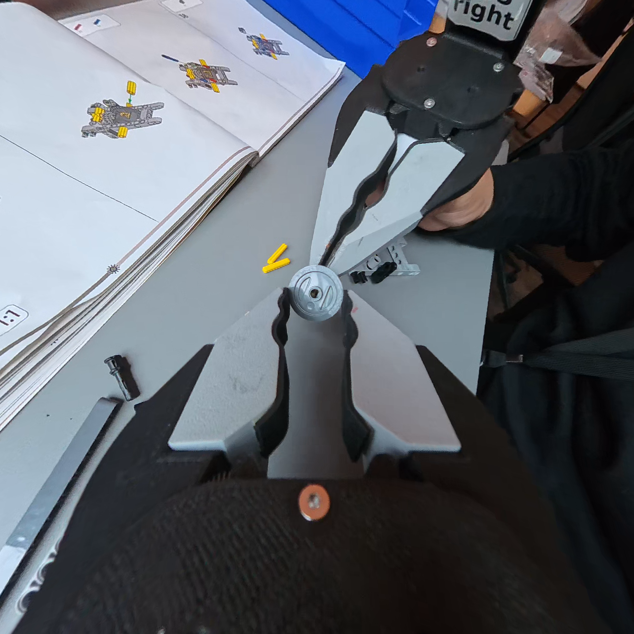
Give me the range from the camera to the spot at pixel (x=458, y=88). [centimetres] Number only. 14.5
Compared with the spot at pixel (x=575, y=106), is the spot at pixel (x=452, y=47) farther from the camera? no
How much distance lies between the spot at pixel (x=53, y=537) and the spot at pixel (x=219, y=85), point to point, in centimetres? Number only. 35.4
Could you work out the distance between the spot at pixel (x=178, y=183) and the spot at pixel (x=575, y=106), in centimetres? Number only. 155.2
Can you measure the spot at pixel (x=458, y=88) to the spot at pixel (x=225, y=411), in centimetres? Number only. 19.5
